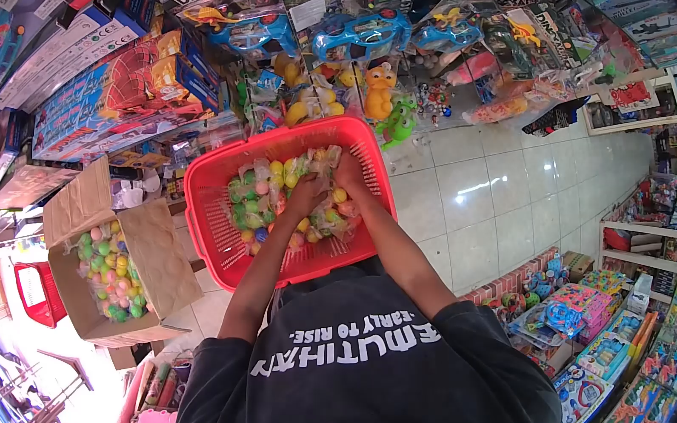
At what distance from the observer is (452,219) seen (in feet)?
4.720

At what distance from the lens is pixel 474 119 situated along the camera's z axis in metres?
1.038

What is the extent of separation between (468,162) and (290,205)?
1.333 meters

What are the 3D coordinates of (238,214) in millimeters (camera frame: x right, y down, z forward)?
(-259, 8, 648)

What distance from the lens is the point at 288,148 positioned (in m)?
0.662

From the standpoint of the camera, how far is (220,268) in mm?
503

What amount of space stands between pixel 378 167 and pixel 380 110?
0.328 metres

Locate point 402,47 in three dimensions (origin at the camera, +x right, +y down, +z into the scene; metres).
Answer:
(0.110, -0.275, 0.371)

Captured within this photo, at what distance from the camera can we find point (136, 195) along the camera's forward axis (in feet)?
3.646

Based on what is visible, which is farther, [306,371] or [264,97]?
[264,97]

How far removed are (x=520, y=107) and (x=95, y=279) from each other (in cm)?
172.5

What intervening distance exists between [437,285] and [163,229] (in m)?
0.575

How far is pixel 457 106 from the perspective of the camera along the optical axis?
4.422 ft

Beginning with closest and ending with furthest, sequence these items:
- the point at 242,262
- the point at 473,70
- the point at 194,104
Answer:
the point at 194,104
the point at 242,262
the point at 473,70

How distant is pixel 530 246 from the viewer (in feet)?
5.102

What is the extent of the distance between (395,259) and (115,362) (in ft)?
5.286

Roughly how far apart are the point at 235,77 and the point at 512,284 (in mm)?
1942

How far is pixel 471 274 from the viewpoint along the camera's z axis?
4.941 feet

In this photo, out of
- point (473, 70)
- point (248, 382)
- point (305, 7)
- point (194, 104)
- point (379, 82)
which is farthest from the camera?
point (473, 70)

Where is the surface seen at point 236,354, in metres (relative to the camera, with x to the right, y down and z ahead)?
(-0.124, 0.177, 0.270)

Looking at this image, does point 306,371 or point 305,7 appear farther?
point 305,7

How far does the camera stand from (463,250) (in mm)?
1485
